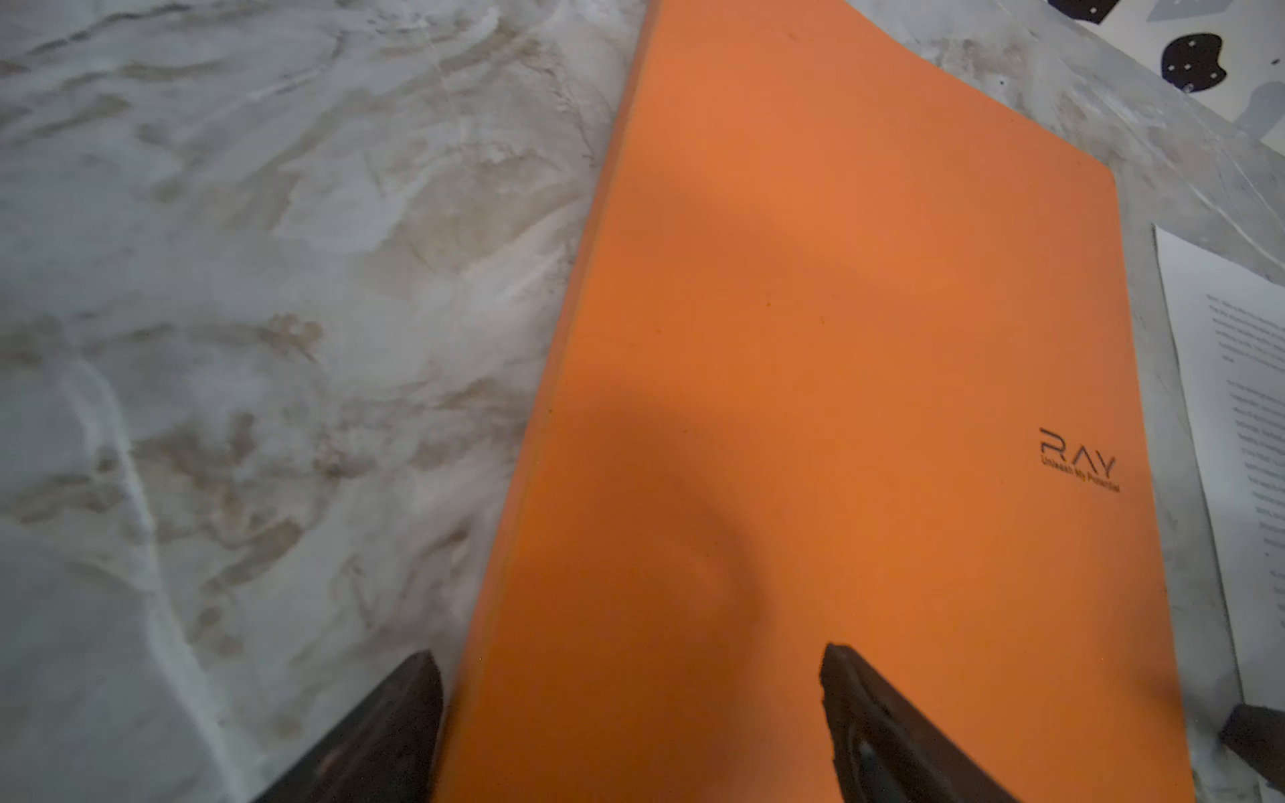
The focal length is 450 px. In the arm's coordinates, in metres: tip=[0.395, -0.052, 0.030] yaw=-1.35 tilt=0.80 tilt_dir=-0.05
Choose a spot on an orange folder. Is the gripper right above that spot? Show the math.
Orange folder: pixel (836, 444)
Going straight down, the gripper lands at: (622, 675)
Offset right in the image ≈ 0.064 m
Offset up in the image ≈ 0.053 m
Image right, in the arm's axes = (cos(yaw), sin(yaw)) = (cos(-1.35), sin(-1.35)) = (0.219, -0.976)
Image up, in the arm's axes = (-sin(yaw), cos(yaw)) = (0.976, 0.219)
Move = offset right · image right + offset up · image up = 0.064 · (0.219, -0.976) + 0.053 · (0.976, 0.219) = (0.066, -0.051) m
Goal = tip + move = (0.395, -0.052) + (0.066, -0.051) = (0.461, -0.103) m
Length of the move = √(0.066² + (-0.051)²) = 0.083 m
Lined up (within 0.02 m)? 0.083 ≥ 0.02, so no
